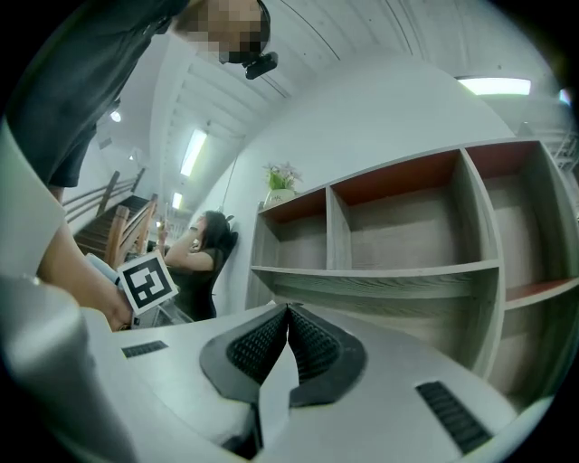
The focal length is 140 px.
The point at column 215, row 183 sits 226.1 cm from the camera.
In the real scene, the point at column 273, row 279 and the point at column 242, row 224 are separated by 52.3 cm, point to point.
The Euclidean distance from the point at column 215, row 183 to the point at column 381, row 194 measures 266.0 cm.
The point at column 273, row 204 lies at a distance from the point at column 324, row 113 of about 66.8 cm.
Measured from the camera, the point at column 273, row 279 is 54.0 cm away.
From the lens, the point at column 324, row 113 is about 62.6 cm away.
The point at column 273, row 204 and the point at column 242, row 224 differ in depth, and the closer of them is the point at column 273, row 204.
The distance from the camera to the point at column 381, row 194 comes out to 32.8 cm.
